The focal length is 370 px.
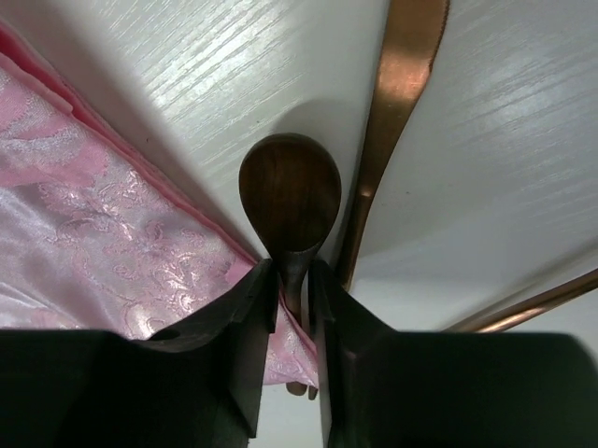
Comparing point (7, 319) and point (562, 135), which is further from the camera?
point (7, 319)

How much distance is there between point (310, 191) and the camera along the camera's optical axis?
4.37 inches

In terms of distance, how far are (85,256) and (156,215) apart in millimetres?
49

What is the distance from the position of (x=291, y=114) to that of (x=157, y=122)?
0.045m

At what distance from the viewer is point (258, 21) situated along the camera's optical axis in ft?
0.316

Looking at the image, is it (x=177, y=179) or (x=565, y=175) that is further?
(x=177, y=179)

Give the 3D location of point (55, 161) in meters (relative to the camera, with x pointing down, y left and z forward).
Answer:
(-0.019, 0.079, 0.114)

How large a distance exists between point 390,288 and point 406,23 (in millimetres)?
97

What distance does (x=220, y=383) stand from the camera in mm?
72

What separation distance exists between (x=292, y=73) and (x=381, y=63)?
0.081 ft

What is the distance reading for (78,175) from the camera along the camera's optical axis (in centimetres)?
12.0

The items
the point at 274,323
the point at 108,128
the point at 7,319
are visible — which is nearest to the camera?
the point at 108,128

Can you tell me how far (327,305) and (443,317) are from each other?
8.2cm

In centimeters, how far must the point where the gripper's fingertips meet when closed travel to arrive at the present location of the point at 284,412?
13.2

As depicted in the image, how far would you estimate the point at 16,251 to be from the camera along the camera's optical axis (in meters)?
0.151

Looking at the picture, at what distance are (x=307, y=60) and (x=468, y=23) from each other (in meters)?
0.041

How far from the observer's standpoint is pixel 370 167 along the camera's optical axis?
0.115 meters

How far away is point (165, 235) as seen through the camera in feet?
0.453

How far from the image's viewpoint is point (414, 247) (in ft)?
0.442

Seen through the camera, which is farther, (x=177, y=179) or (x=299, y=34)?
(x=177, y=179)

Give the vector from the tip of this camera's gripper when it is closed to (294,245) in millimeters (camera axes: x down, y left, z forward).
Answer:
(-11, -2, -27)

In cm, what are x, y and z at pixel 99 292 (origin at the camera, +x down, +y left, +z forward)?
(3.4, 9.8, 17.1)

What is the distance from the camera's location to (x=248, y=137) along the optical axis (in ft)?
0.386

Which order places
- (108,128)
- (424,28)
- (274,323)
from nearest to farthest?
(424,28), (108,128), (274,323)

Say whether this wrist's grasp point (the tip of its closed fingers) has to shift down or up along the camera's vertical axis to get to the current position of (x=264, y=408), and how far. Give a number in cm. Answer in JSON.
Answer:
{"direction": "down", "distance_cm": 10.0}

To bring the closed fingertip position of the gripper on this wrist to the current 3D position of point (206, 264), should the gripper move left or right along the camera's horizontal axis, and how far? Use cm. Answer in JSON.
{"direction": "left", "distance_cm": 3.4}

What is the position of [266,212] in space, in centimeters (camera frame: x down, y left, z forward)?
(-0.3, 1.3, 11.5)
